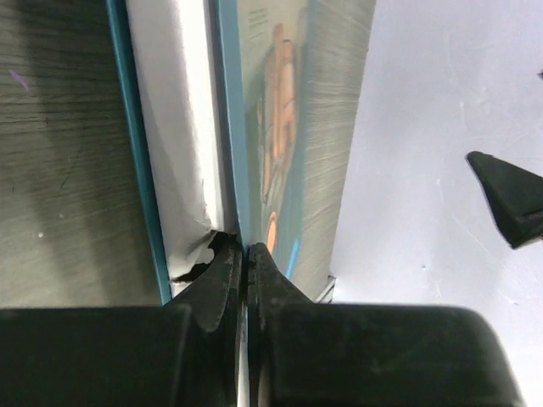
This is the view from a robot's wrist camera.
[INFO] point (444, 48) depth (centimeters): 47.8
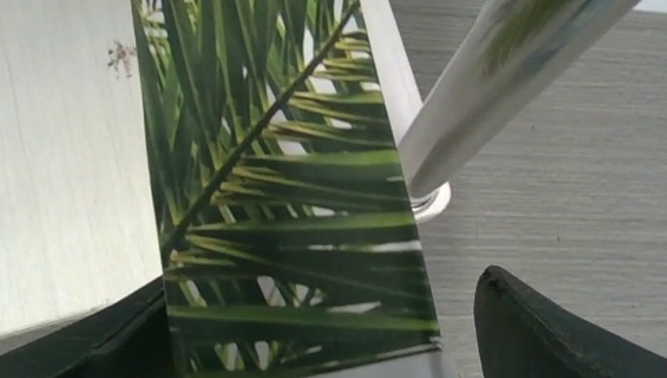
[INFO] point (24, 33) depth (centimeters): 27.6
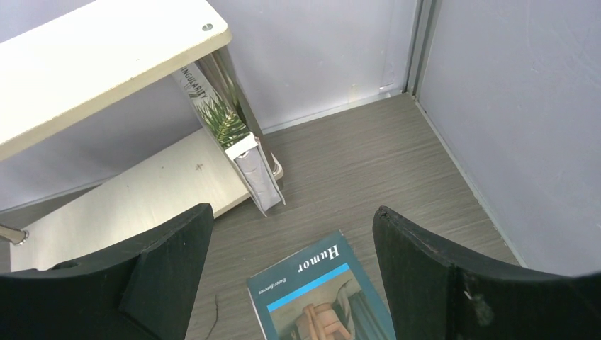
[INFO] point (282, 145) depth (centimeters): 66.3
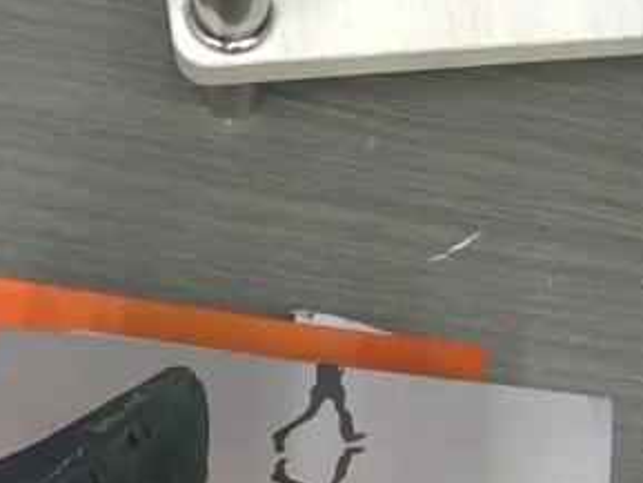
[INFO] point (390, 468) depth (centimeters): 26.1
